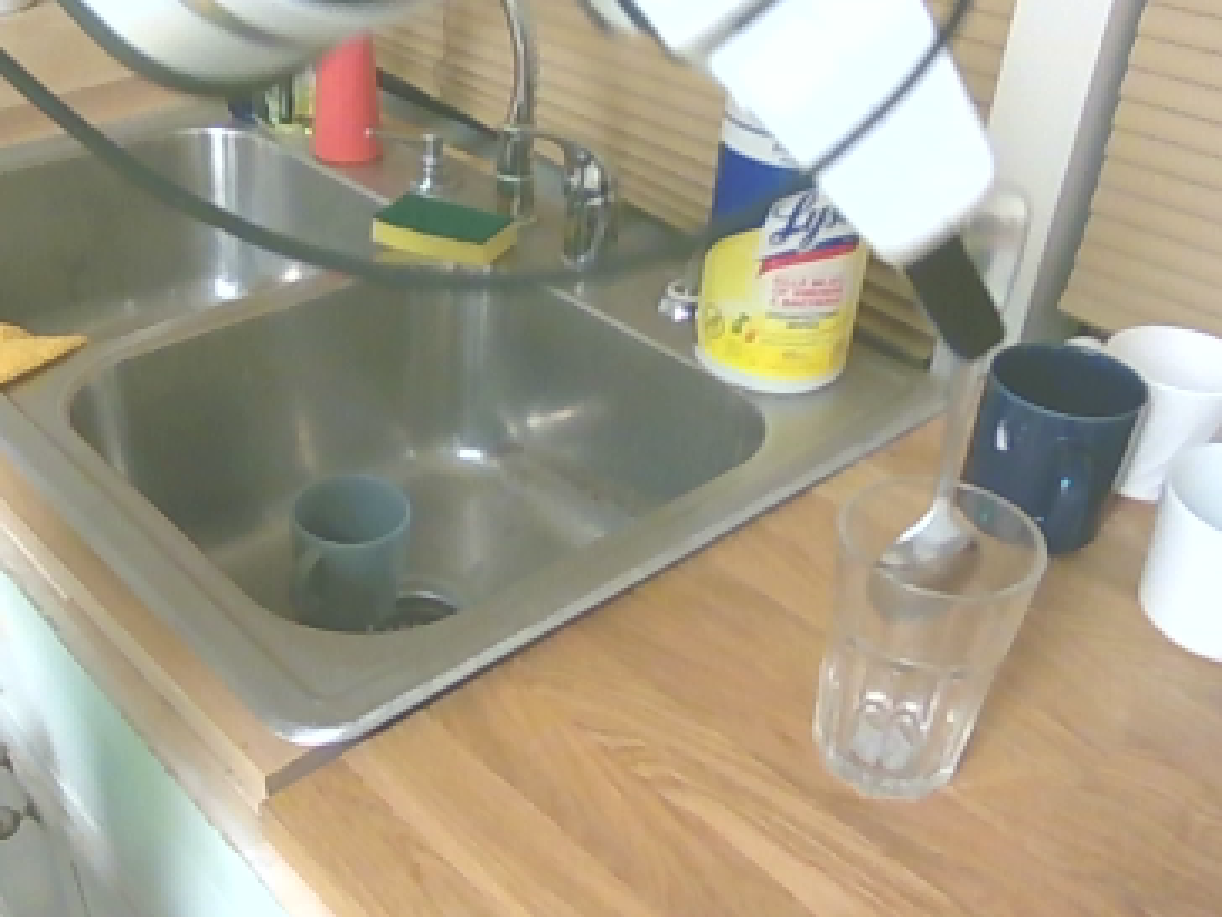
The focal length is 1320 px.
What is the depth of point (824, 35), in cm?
32.0
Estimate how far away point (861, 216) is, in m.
0.34
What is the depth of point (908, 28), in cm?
31.7
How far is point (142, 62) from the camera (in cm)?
40.8
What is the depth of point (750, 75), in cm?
32.6
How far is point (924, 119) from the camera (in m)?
0.33
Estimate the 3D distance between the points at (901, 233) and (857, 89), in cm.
4.0
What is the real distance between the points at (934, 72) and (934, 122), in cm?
1.2
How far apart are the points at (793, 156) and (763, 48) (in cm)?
2.8
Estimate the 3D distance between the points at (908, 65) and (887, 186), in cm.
2.9
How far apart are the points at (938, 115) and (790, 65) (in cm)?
3.9
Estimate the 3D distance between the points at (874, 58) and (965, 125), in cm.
2.9
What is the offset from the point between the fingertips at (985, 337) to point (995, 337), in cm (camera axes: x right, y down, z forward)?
0.0, 0.1, -0.8
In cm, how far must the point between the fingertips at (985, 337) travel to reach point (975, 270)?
3.5
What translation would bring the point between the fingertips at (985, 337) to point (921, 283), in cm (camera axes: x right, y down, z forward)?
-3.1, -1.4, -2.5
